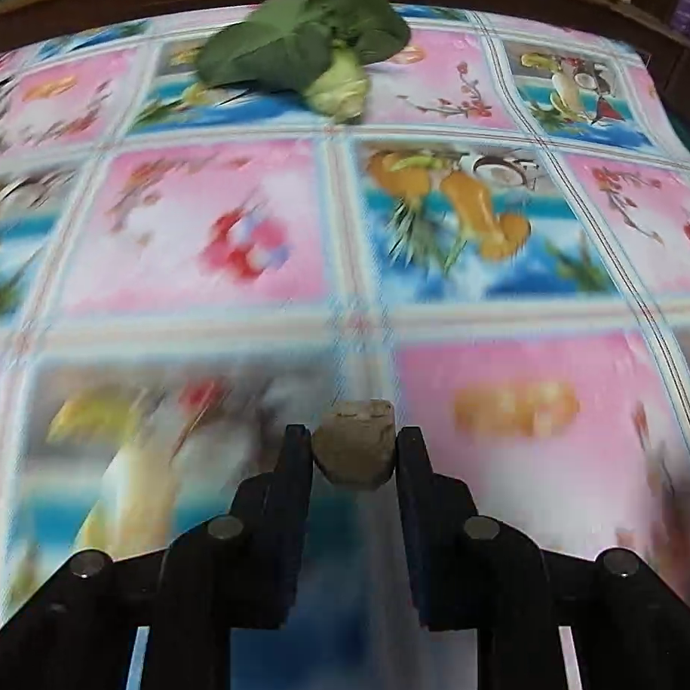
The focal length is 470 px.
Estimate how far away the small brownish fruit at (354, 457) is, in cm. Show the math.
Real size ≈ 2.4 cm
Endpoints: (354, 400), (354, 489)
Size in the image = 489 − 400 = 89 px
Depth = focal length × real size ÷ size in the image = 470 × 2.4 ÷ 89 = 12.7 cm
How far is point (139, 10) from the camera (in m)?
0.795
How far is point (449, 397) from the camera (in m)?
0.158
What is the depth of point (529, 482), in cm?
14.1
